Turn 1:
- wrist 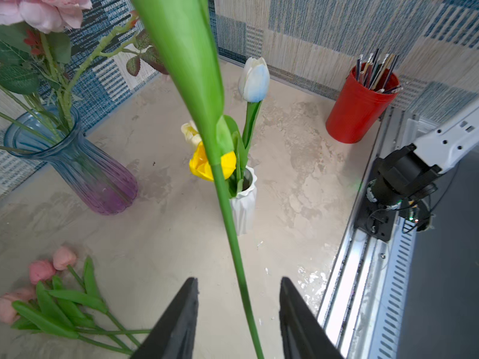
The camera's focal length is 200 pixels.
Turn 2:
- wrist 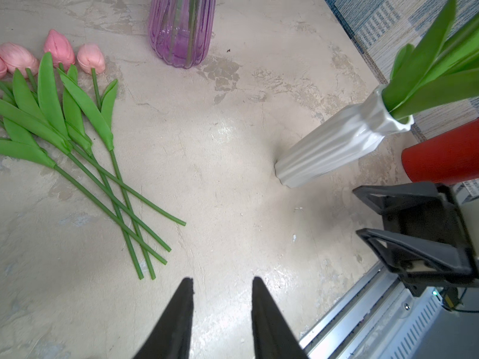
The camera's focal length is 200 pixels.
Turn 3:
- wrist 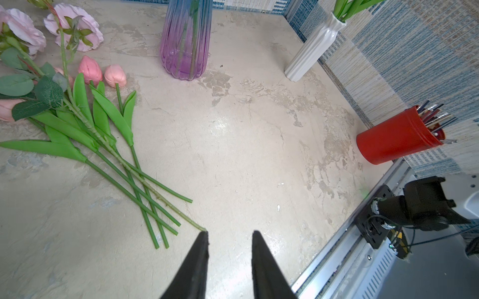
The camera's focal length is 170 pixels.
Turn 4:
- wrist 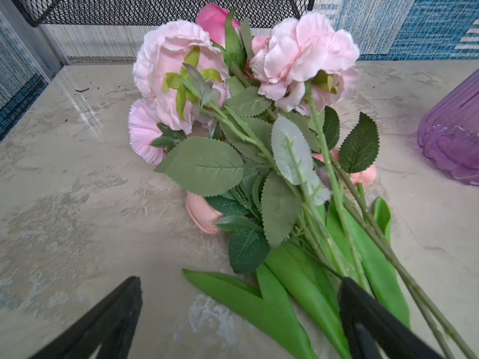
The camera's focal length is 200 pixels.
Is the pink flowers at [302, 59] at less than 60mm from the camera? No.
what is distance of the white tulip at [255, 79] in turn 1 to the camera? 212mm.
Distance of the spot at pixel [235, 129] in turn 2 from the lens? 362mm.
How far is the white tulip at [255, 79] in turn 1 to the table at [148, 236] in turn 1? 380mm.
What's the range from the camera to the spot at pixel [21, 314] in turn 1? 345mm.
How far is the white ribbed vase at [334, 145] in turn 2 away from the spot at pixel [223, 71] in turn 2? 264mm.
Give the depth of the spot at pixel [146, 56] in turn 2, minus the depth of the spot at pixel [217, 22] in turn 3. -208mm.
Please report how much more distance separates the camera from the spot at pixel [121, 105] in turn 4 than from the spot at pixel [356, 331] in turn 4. 186mm.
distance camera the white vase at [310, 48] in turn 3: 468mm.
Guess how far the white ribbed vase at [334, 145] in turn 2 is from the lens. 255mm.
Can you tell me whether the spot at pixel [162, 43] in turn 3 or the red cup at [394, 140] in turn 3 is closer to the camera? The spot at pixel [162, 43] in turn 3.
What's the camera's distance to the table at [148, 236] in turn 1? 441mm.
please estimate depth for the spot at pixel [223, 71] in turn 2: 397mm.
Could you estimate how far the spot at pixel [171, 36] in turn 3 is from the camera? 321mm.
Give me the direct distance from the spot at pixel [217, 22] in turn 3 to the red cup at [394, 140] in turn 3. 618mm.
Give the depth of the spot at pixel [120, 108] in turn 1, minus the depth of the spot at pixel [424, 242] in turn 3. 168mm.
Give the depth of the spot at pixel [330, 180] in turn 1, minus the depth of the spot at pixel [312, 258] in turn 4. 359mm.
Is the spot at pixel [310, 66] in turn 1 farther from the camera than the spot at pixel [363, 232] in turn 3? Yes.
